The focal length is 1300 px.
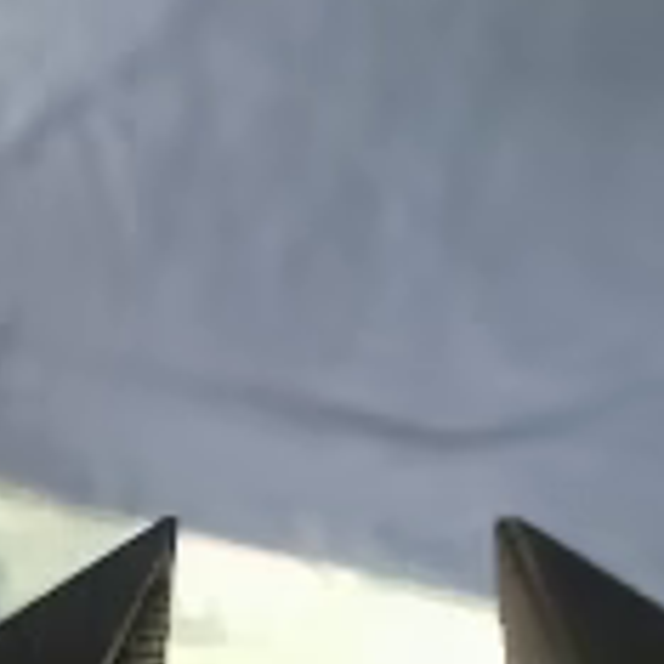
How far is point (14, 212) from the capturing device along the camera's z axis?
0.390 meters

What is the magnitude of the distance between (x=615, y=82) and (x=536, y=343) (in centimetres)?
6.0

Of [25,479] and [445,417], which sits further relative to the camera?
[25,479]

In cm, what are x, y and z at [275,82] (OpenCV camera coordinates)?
(-1.3, -5.8, 30.0)

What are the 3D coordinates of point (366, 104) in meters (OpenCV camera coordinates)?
(0.007, -0.050, 0.283)

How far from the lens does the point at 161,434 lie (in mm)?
378

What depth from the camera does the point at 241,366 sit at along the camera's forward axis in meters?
0.342

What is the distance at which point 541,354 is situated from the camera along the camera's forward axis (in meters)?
0.274

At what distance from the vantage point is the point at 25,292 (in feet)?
1.311

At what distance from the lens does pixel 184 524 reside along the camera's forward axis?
38.3cm

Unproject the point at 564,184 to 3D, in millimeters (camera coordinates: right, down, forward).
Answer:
(46, -29, 255)

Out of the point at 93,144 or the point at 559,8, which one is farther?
the point at 93,144

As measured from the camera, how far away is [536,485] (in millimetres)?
287

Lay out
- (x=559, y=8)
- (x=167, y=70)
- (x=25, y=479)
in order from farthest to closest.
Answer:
(x=25, y=479), (x=167, y=70), (x=559, y=8)

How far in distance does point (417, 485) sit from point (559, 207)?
0.086 meters

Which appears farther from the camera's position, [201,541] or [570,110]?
[201,541]

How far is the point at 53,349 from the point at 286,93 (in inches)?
5.47

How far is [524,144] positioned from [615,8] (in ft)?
0.113

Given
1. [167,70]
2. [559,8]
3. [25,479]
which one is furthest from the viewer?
[25,479]

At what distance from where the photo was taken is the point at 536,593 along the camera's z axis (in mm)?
173

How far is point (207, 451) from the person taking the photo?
0.366 meters

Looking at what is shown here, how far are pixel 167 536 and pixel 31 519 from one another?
0.898 ft

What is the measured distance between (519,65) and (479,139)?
1.9 centimetres
